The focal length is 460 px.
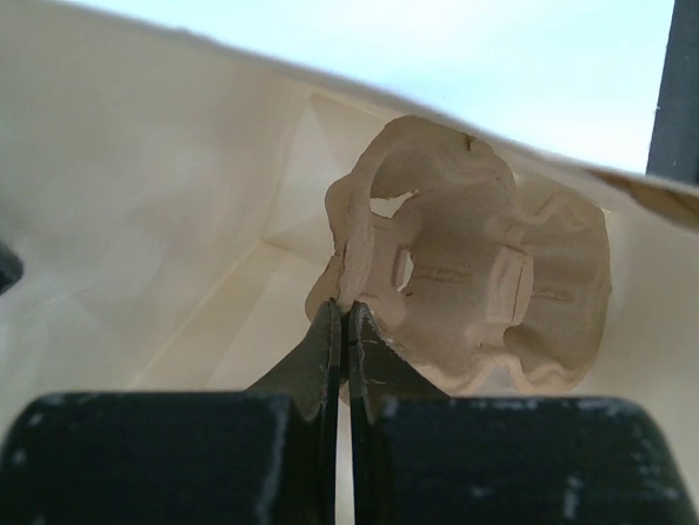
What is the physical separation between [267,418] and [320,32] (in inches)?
7.22

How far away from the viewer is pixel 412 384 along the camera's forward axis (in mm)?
84

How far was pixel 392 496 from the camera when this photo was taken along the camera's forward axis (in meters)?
0.032

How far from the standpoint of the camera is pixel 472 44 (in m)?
0.197

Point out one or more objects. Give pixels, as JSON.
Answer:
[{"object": "pulp cup carrier", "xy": [477, 278]}]

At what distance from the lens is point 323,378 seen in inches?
3.42

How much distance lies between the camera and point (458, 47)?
19.6 cm

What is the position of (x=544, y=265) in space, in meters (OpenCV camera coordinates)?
(0.063, 0.001, 0.149)

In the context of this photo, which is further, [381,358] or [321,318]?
[321,318]

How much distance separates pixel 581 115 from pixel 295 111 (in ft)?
0.423

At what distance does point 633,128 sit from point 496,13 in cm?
7.9

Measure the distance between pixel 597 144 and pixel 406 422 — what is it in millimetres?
205

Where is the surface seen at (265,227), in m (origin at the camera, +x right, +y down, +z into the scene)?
(-0.043, -0.018, 0.233)

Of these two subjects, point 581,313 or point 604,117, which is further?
point 604,117

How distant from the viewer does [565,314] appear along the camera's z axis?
5.90 inches

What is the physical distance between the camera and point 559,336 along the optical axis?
150mm

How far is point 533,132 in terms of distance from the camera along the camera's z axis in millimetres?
198

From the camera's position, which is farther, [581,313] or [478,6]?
[478,6]
